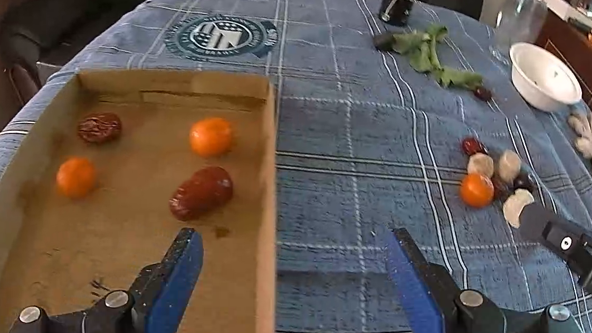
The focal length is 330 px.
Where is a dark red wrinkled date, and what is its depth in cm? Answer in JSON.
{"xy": [209, 188], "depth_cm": 21.4}
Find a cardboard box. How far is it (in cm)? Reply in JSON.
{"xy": [42, 248], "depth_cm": 17.5}
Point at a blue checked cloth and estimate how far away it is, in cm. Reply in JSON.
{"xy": [370, 136], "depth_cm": 31.5}
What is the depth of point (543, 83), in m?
0.446
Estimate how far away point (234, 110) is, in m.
0.306
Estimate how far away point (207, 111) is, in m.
0.299
